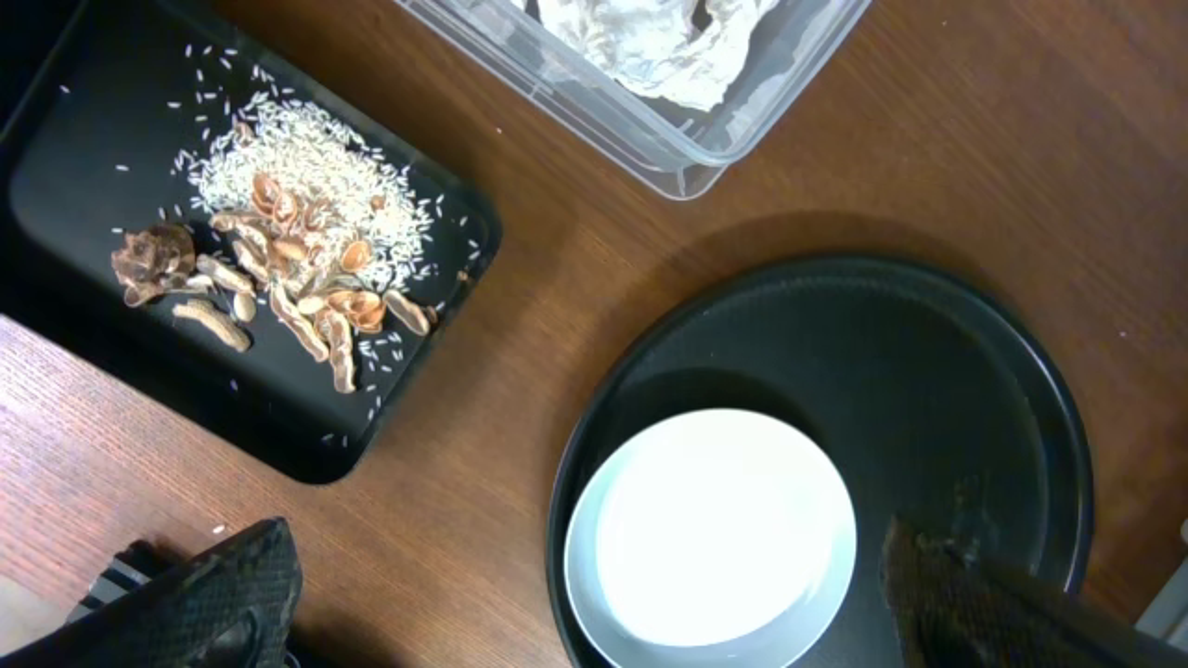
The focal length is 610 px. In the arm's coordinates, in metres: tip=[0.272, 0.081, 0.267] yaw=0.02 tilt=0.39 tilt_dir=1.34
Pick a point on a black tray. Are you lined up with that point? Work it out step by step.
Black tray: pixel (93, 128)
Where the gripper would land: (547, 352)
Offset right in the image ≈ -0.251 m
Offset up in the image ≈ 0.124 m
Image right, in the arm's axes = (cos(yaw), sin(yaw)) = (cos(0.02), sin(0.02)) = (1.000, 0.020)
Image up, in the arm's axes = (-sin(yaw), cos(yaw)) = (-0.020, 1.000)
Move = offset right × image right + offset up × image up = -0.251 × (1.000, 0.020) + 0.124 × (-0.020, 1.000) = (-0.253, 0.119) m
Goal = tip + move = (0.272, 0.081) + (-0.253, 0.119) = (0.019, 0.200) m
Length of the move = √((-0.253)² + 0.119²) = 0.280 m
Lined up (within 0.02 m)? 0.280 ≥ 0.02, so no
